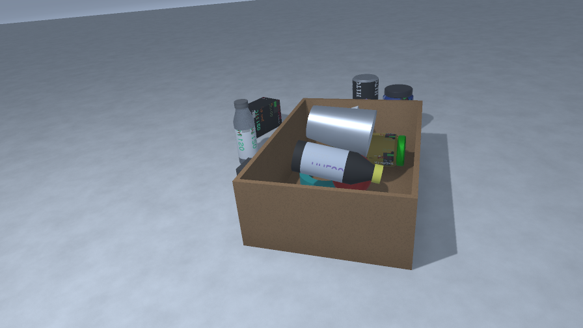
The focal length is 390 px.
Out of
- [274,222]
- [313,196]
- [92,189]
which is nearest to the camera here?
[313,196]

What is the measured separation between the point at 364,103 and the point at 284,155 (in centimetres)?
22.2

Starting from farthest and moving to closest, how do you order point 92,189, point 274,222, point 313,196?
point 92,189 → point 274,222 → point 313,196

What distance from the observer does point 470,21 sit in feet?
7.447

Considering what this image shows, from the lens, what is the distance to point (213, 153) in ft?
3.099

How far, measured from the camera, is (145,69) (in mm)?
1830

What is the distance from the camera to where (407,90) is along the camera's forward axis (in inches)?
34.63

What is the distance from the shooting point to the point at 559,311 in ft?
1.530

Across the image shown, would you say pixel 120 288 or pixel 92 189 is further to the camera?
pixel 92 189

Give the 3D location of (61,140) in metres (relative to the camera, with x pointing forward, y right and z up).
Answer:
(1.100, -0.654, 0.066)

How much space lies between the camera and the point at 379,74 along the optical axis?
1439 mm

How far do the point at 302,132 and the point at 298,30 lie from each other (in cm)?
181.7

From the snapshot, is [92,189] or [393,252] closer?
[393,252]

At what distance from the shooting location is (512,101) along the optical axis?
3.564 ft

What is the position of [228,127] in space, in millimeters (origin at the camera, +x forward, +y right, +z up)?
(1086, -178, 101)

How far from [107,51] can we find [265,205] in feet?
7.312

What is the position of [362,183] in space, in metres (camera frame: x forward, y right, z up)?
(0.656, 0.120, -0.034)

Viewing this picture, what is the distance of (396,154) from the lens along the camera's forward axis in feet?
2.522

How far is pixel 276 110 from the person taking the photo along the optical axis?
40.90 inches

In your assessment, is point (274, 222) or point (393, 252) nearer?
point (393, 252)

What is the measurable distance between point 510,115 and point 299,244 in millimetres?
736

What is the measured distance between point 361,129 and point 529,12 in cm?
238.2

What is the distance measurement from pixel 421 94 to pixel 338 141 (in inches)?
25.02
